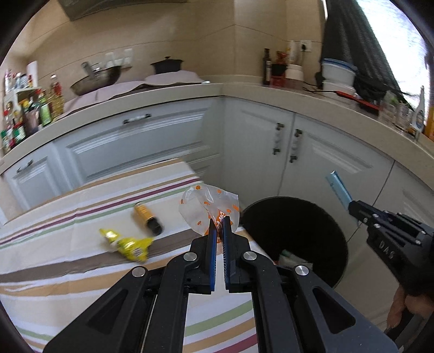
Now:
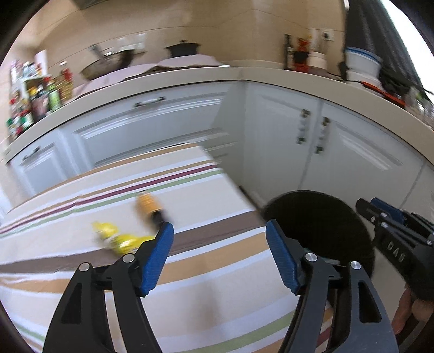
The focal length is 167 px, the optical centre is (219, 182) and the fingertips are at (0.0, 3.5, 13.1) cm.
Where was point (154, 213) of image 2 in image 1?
[150, 220]
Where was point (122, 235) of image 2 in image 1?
[124, 239]
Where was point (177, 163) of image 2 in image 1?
[166, 177]
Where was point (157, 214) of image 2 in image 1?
[153, 220]
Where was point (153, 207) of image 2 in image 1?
[149, 215]
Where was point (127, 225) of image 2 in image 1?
[127, 231]
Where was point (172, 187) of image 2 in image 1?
[163, 199]
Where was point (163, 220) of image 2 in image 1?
[159, 225]
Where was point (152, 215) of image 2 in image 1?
[148, 222]
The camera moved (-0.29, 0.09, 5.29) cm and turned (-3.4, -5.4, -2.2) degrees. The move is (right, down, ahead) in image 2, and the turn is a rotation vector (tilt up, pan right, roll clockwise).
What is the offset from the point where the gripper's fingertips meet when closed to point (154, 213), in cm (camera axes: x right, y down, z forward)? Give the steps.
Match in image 1: (150, 220)
Lens distortion: too large to triangulate
Estimated depth ≈ 19.7 cm
Right of the camera ≈ -8.3 cm
Down from the camera ≈ 4.0 cm
From the fingertips = (right, down, depth) − fingertips = (-8.3, 4.0, 19.7) − (0.0, 3.5, 13.1) = (-8.3, 0.5, 6.6) cm
Between the fingers? no
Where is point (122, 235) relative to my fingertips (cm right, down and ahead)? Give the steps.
Match in image 1: (124, 239)
Lens distortion: large, but it mostly cancels out here
Corrected for the turn = (124, 239) rotated by (3.4, 5.4, 2.2) degrees = (143, 223)
Shift in x = 143 − 122 = 21 px
Pixels from centre = 143 − 219 = -76 px
Depth = (focal length × move right − pixels from centre × move ahead) ÷ shift = (167 × (-0.29) − (-76) × 5.29) ÷ 21 = (-48.43 − (-402.04)) ÷ 21 = 353.61 ÷ 21 = 16.8 cm
Right of the camera ≈ -11.7 cm
Down from the camera ≈ 6.4 cm
From the fingertips = (right, down, depth) − fingertips = (-11.7, 6.4, 16.8) − (0.0, 3.5, 13.1) = (-11.7, 2.9, 3.7) cm
Between the fingers? no
